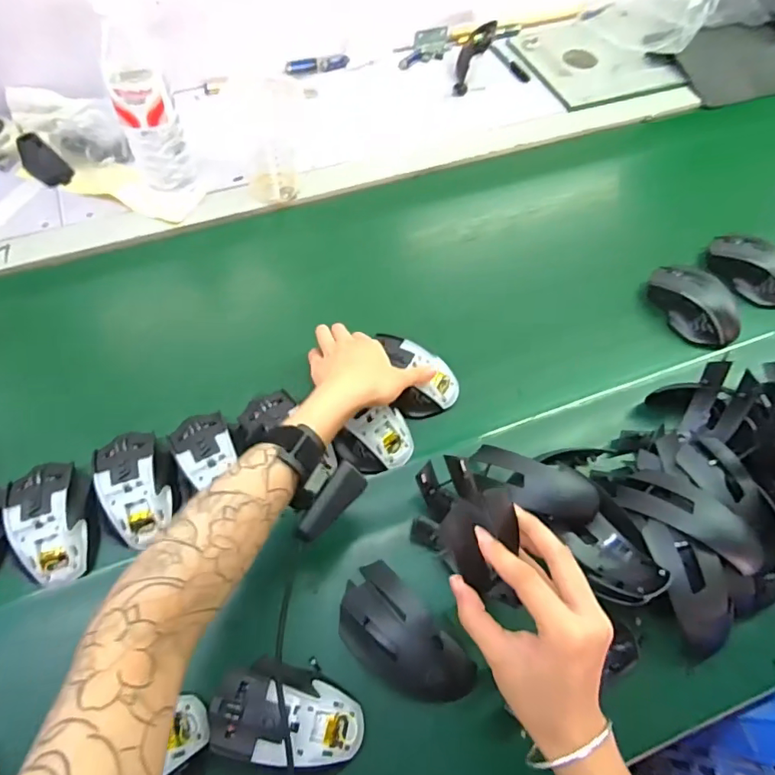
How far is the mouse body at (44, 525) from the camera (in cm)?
47.3
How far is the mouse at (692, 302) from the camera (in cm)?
60.8
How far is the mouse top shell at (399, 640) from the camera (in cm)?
42.3
